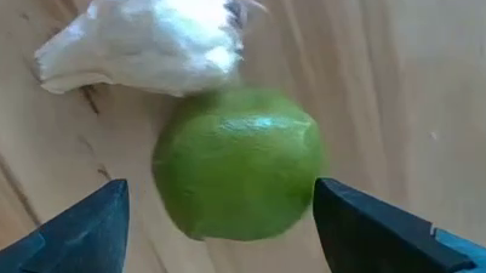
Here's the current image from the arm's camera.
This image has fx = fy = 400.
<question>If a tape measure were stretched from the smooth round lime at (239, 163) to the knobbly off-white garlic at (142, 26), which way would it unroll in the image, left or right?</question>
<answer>left</answer>
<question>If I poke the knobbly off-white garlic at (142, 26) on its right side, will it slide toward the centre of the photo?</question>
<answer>no</answer>
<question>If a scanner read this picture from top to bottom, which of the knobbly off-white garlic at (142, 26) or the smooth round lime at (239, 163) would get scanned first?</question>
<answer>the knobbly off-white garlic</answer>
